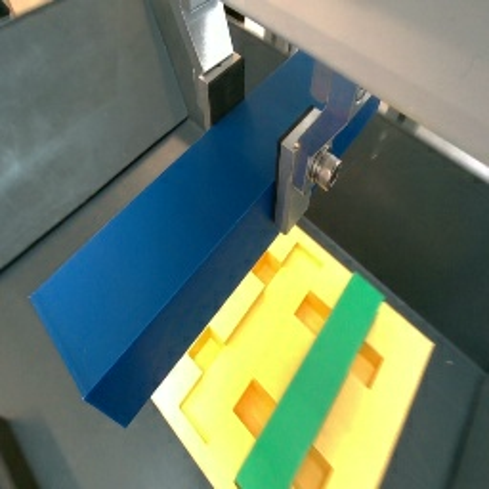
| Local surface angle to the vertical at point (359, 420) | 89° |
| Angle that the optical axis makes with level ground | 55° |
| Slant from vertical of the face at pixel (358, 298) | 88° |
